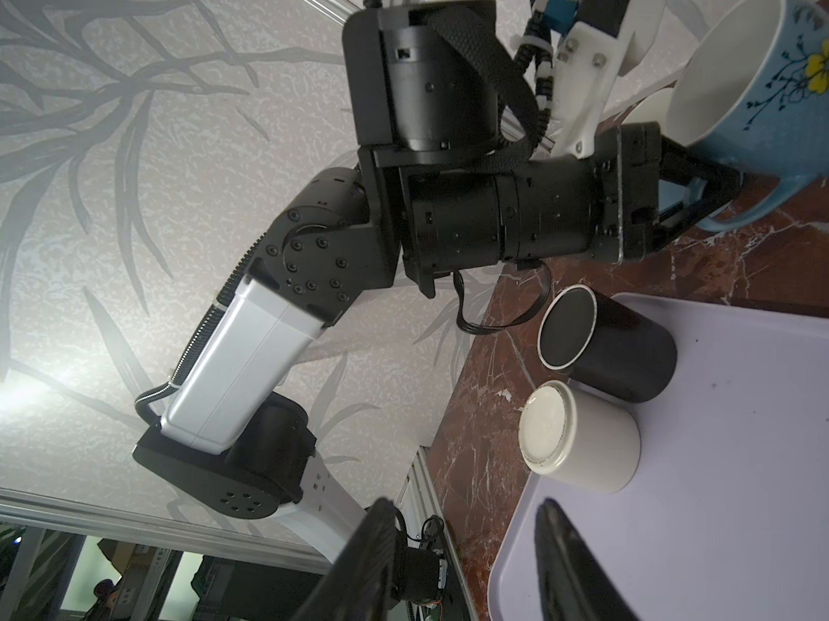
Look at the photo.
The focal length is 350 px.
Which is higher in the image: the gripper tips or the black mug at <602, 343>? the black mug at <602, 343>
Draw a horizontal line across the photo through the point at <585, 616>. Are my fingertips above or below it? above
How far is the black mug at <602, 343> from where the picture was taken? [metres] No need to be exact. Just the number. 0.29
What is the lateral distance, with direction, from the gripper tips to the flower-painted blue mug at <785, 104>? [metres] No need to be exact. 0.18 right
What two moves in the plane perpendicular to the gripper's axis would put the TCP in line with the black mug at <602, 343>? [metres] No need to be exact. 0.12 right, then 0.07 down
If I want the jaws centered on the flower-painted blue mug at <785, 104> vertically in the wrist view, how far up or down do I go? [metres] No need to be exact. 0.10 up
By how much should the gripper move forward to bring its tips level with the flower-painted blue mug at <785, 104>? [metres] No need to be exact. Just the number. 0.15
